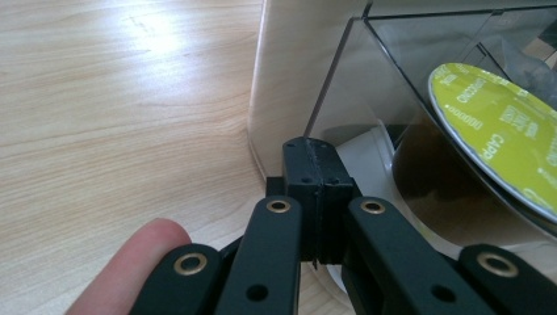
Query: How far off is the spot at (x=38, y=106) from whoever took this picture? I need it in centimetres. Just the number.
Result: 17.9
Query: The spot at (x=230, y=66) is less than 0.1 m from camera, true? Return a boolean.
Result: False
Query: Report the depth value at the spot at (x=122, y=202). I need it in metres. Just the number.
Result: 0.155
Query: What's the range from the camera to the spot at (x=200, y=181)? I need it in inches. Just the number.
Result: 6.8
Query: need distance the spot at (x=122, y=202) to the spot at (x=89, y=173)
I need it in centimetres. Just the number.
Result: 2.7
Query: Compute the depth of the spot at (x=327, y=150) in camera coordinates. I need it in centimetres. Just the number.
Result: 10.1
